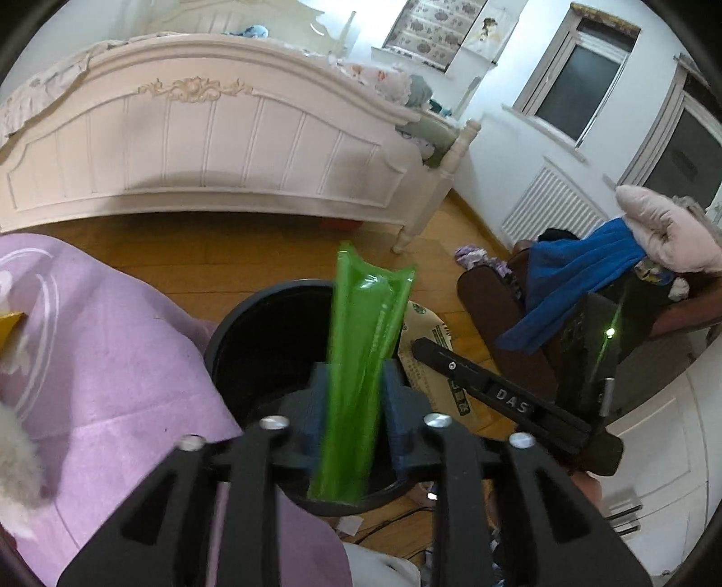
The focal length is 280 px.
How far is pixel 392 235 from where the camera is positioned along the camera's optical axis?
1.394 meters

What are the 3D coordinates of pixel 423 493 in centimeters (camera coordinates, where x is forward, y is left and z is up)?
(54.1, -16.6, -46.3)

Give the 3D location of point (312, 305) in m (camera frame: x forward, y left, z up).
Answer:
(0.378, 0.056, -0.006)

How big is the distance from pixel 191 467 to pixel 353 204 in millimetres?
1054

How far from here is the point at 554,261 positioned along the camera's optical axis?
29.30 inches

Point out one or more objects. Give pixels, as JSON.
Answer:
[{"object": "purple cloth", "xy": [113, 361]}]

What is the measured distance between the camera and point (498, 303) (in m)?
1.026

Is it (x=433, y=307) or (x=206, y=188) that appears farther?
(x=433, y=307)

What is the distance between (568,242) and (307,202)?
0.931m

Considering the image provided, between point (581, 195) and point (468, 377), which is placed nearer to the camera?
point (468, 377)

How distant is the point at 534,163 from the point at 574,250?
3.839 ft

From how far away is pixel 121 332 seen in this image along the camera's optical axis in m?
0.119

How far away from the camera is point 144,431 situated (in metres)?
0.097

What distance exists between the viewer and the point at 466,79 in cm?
168.0

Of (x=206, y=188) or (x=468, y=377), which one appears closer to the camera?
(x=468, y=377)

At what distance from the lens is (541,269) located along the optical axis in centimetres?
79.3

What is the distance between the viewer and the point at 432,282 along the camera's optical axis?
126.9 cm

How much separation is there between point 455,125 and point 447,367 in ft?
7.599
